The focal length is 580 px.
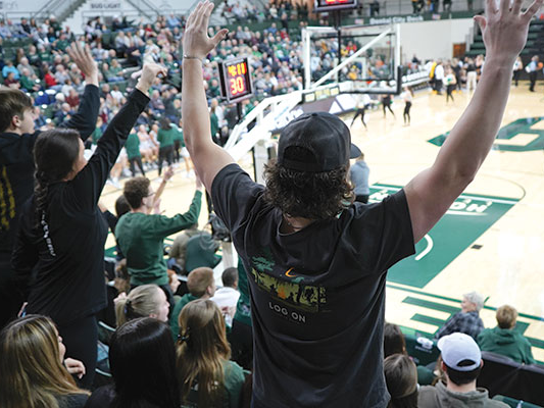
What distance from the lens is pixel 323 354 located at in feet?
4.59

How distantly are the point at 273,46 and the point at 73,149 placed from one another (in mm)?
24753

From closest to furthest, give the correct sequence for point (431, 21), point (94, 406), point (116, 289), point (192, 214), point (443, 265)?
point (94, 406) → point (192, 214) → point (116, 289) → point (443, 265) → point (431, 21)

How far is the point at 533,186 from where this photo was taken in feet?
38.1

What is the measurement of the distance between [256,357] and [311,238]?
0.43 meters

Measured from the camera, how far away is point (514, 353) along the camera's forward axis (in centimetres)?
453

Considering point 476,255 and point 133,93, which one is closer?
point 133,93

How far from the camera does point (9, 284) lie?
309 cm

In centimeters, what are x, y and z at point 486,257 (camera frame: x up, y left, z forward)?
(-76, -304, 824)

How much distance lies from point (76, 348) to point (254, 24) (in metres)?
27.6

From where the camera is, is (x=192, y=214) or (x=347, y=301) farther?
(x=192, y=214)

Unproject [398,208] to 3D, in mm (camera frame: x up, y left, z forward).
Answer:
(-10, -277, 1268)

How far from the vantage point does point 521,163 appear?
1334 centimetres

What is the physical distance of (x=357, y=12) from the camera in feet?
113

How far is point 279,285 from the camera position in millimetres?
1426

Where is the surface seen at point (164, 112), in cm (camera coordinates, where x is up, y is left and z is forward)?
(267, 313, 1690)

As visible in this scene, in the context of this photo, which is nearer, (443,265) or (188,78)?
(188,78)

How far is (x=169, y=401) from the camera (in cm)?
236

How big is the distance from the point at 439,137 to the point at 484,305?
1047 centimetres

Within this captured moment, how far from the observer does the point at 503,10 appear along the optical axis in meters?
1.24

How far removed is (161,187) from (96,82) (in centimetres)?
193

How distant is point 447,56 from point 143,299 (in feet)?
101

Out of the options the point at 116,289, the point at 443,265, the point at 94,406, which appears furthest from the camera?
the point at 443,265
